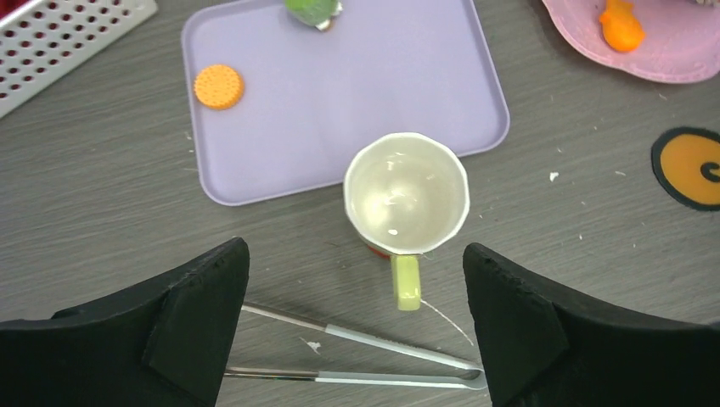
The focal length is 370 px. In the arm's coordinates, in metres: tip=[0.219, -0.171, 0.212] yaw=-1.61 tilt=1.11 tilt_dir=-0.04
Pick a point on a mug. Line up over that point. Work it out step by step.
Mug: at (406, 188)
Spot straight below the gripper: (359, 274)
Error right in the image: about 0.044 m
Error up in the image: about 0.076 m
Image right, in the arm's axes = (cos(yaw), sin(yaw)) = (cos(-1.61), sin(-1.61)) = (-0.039, -0.999)
Image up, in the arm's axes = (-sin(yaw), cos(yaw)) = (0.999, -0.039)
Move = error right * image right + error up * image up = 0.044 * (-0.039, -0.999) + 0.076 * (0.999, -0.039) = (0.074, -0.047) m
New position = tip + move = (0.219, -0.171) + (0.074, -0.047) = (0.293, -0.218) m
Distance to move = sqrt(0.074^2 + (-0.047)^2) = 0.088 m
Lined up to begin with (within 0.02 m)? 0.088 >= 0.02, so no
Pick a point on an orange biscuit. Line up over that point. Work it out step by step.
Orange biscuit: at (218, 86)
Spot straight below the gripper: (359, 274)
Error right in the image: about -0.141 m
Error up in the image: about 0.187 m
Image right, in the arm's axes = (cos(yaw), sin(yaw)) = (cos(-1.61), sin(-1.61)) = (-0.039, -0.999)
Image up, in the arm's axes = (-sin(yaw), cos(yaw)) = (0.999, -0.039)
Move = error right * image right + error up * image up = -0.141 * (-0.039, -0.999) + 0.187 * (0.999, -0.039) = (0.192, 0.134) m
New position = tip + move = (0.219, -0.171) + (0.192, 0.134) = (0.411, -0.037) m
Distance to move = sqrt(0.192^2 + 0.134^2) = 0.234 m
Lined up to begin with (within 0.02 m)? 0.234 >= 0.02, so no
